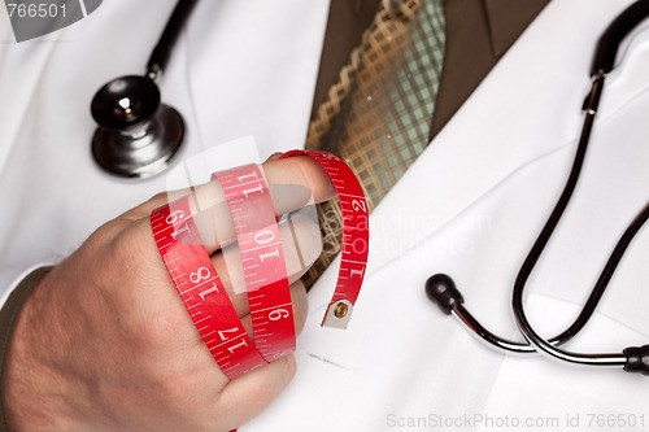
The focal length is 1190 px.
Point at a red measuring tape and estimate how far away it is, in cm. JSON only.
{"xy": [257, 265], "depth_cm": 42.4}
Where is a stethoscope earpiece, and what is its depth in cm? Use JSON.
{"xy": [443, 292], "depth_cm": 49.2}
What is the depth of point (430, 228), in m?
0.52
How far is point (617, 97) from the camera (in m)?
0.53
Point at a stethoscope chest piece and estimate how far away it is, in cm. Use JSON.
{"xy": [134, 127], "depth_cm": 51.3}
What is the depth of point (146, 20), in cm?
59.5
